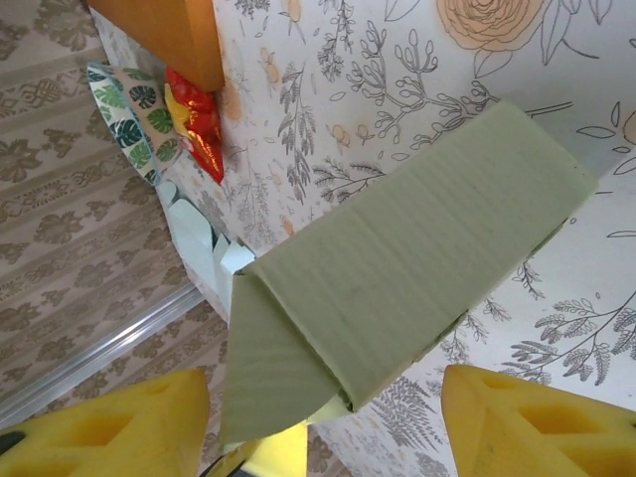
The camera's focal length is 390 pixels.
**Question:** State which way the leaf-patterned bowl at (129, 98) must move sideways for it to be horizontally centred in the photo.
**Answer:** right

**Question:** For the paper box at (352, 300) to end up at the leaf-patterned bowl at (129, 98), does it shift right or left?
**Answer:** left

**Question:** In the image, does the leaf-patterned bowl at (129, 98) appear up or down from the paper box at (352, 300)?
**Answer:** up

**Question:** What is the depth of the paper box at (352, 300) relative to the leaf-patterned bowl at (129, 98), as seen from the camera: farther or closer?
**Answer:** closer

